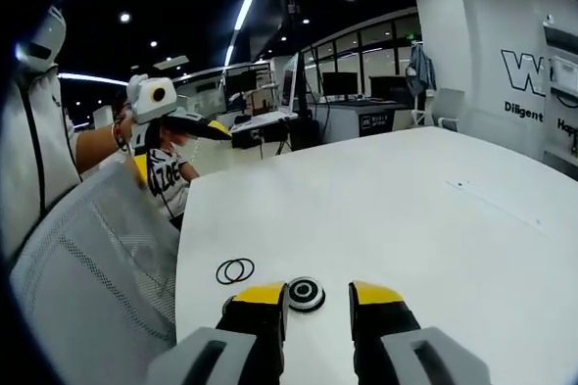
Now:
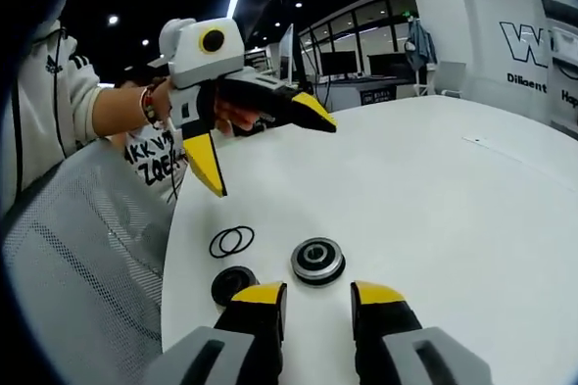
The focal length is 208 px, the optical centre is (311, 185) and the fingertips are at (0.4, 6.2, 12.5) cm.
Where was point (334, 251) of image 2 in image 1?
[317, 288]
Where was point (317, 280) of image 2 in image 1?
[305, 309]
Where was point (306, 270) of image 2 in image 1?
[296, 302]
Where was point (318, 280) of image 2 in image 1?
[306, 309]
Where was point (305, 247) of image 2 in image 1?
[295, 284]
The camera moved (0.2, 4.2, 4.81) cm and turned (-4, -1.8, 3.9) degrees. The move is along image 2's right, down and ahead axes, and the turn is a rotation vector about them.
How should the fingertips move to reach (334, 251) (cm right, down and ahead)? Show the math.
In image 1: (317, 288)
Lens distortion: too large to triangulate
Depth by eye: about 15.8 cm
Right of the camera: about 1.8 cm
Down from the camera: about 5.2 cm
From the fingertips = (right, down, depth) - fingertips = (1.8, 5.2, 15.8) - (0.4, 6.2, 12.5) = (1.4, -1.0, 3.3) cm
Between the fingers? no
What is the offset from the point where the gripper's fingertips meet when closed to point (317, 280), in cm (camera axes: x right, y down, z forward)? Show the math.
In image 1: (305, 309)
Lens distortion: too large to triangulate
Depth by eye: about 14.5 cm
Right of the camera: about 0.5 cm
Down from the camera: about 7.2 cm
From the fingertips = (right, down, depth) - fingertips = (0.5, 7.2, 14.5) - (0.4, 6.2, 12.5) = (0.1, 1.0, 2.0) cm
Between the fingers? no
